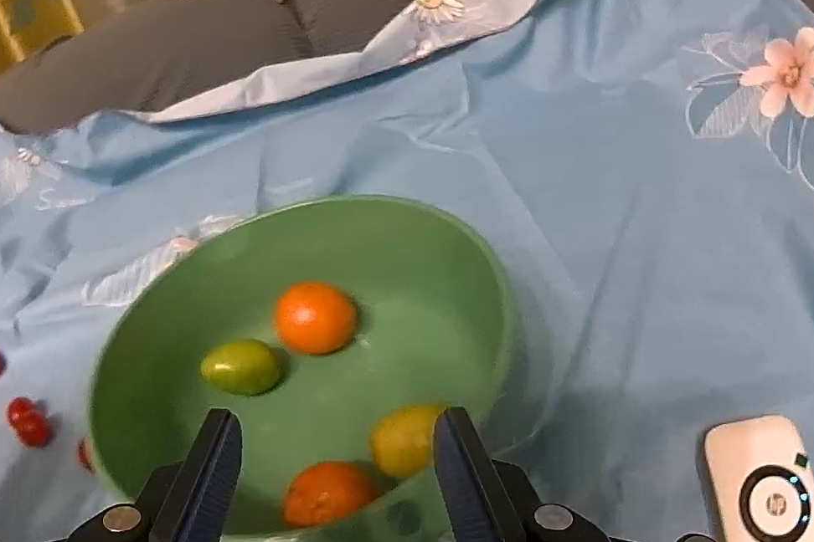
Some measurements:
Would a 7 centimetres slot accommodate the orange fruit at (x=313, y=315) widthwise? Answer: Yes
What is the depth value of the green bowl? Answer: Roughly 29.8 centimetres
